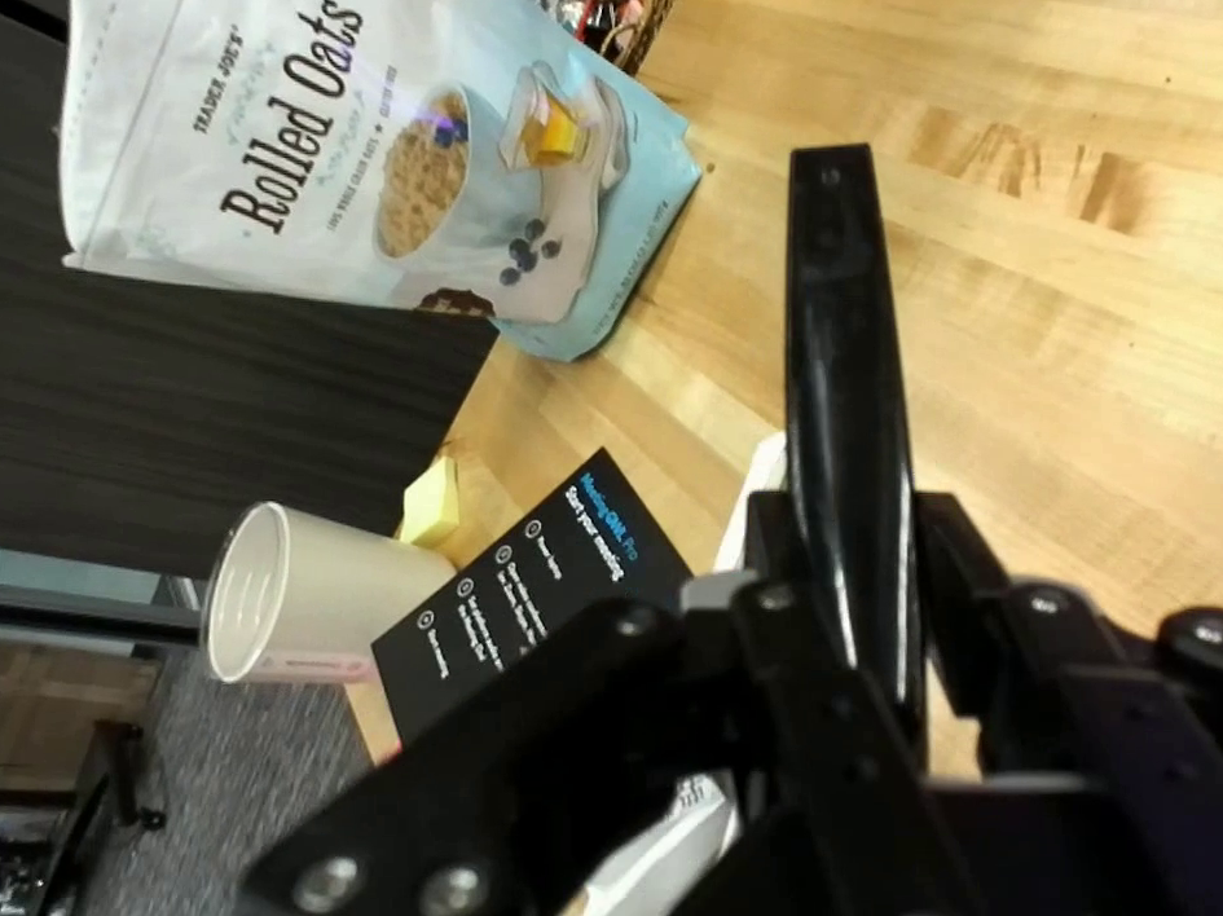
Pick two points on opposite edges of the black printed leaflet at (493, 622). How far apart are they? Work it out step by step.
Physical span ~ 17.6 cm
Opposite edges: (386, 697), (650, 514)
Apparent span = sqrt((650 - 386)**2 + (697 - 514)**2) = 321 px
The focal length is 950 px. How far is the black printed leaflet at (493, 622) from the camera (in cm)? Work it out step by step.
Distance from the camera = focal length * physical span / apparent span = 950 * 17.6 / 321 = 52.1 cm
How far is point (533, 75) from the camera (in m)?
0.463
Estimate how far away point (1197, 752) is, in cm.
9.1
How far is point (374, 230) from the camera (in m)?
0.436
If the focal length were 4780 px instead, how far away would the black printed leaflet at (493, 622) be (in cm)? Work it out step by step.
Distance from the camera = focal length * physical span / apparent span = 4780 * 17.6 / 321 = 262.1 cm
